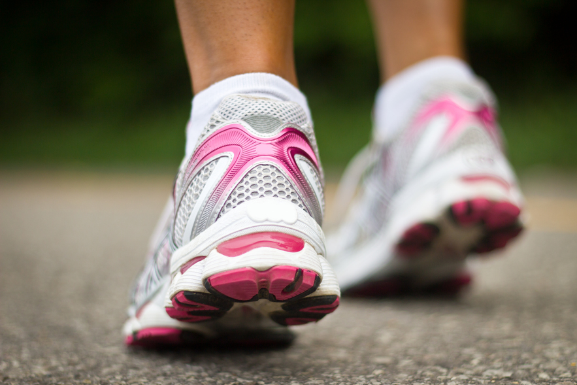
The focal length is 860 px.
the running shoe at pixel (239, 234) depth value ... 38.9 cm
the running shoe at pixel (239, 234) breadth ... 8.7 cm
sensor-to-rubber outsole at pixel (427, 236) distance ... 53.0 cm
